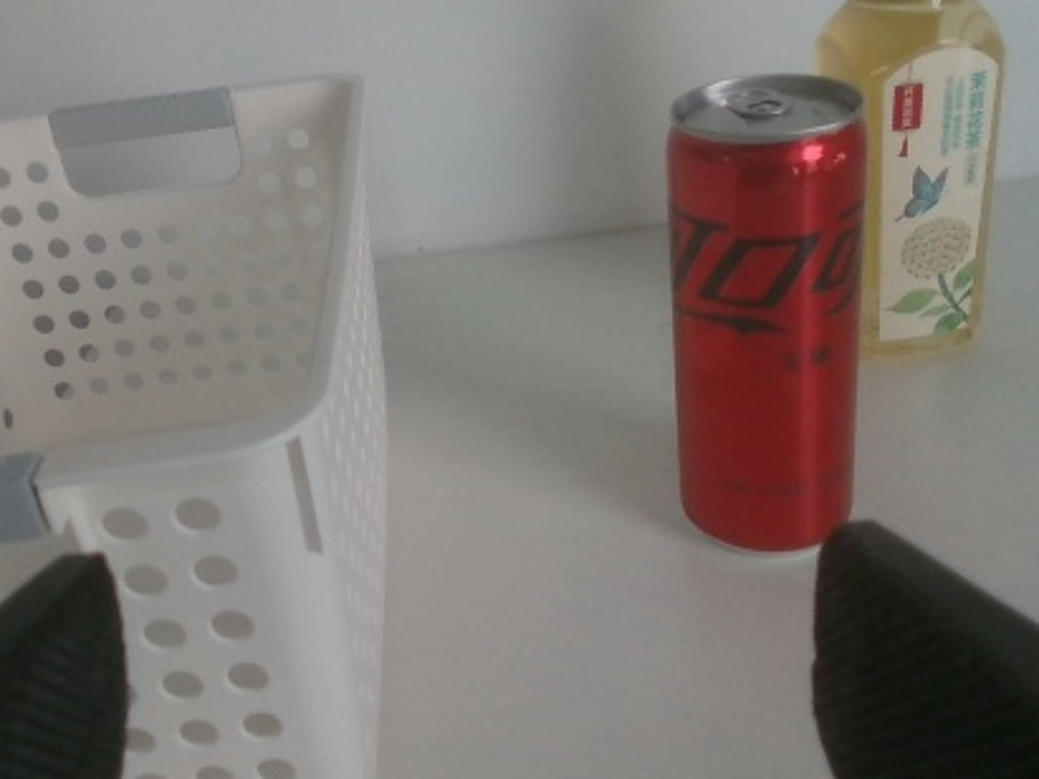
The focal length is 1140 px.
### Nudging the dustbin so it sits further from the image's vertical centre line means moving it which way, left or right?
left

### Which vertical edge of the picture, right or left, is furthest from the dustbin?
right

